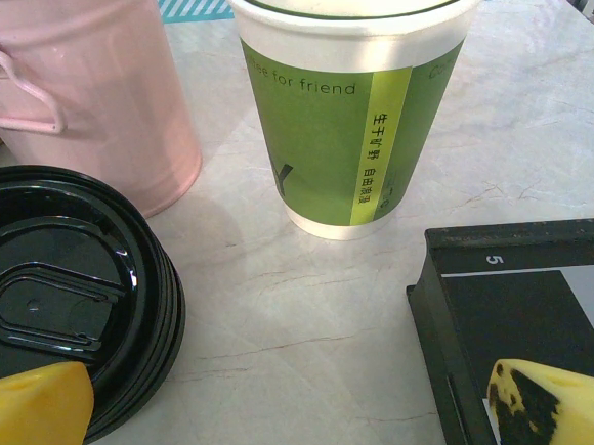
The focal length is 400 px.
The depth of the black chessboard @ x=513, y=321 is 12.5cm.
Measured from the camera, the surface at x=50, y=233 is 14.4cm away.
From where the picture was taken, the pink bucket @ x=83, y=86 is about 15.3cm away.
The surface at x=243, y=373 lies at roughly 15.8cm from the camera.
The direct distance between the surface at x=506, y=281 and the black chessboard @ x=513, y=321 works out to 1.4cm.
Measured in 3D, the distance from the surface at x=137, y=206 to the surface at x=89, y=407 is 13.0cm.
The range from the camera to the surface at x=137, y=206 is 20.6cm.
